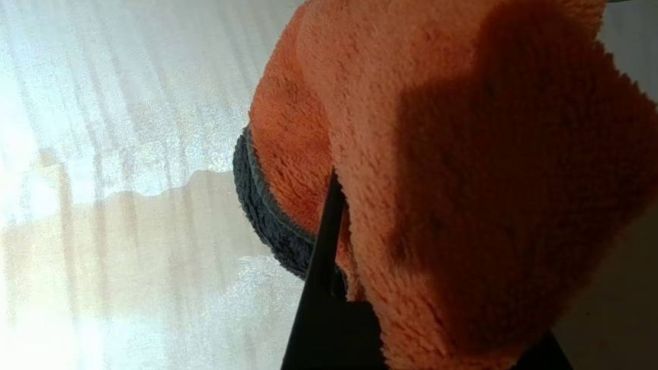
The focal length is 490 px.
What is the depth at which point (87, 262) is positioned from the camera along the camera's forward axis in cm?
25.7

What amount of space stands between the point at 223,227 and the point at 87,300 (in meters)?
0.081

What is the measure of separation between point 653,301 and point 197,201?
0.218m

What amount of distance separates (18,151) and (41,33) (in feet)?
0.202

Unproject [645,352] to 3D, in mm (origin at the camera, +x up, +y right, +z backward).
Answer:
(-75, 143, -213)

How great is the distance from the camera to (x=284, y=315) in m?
0.243

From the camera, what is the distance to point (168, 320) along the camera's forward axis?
251mm

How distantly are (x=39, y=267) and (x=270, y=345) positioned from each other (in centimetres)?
12.6

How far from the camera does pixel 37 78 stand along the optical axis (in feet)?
0.848

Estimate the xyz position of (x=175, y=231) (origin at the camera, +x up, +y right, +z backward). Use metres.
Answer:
(-0.023, -0.076, -0.250)

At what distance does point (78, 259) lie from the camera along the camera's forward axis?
0.258 metres

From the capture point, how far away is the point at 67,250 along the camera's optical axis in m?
0.258

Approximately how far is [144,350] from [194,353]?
26mm

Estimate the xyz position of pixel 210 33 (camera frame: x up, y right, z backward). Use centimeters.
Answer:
(7.5, -5.8, -24.5)

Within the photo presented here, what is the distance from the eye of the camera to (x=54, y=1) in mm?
257

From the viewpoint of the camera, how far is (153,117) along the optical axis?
0.250 meters

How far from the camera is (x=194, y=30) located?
0.246 meters

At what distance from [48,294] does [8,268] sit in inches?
1.00
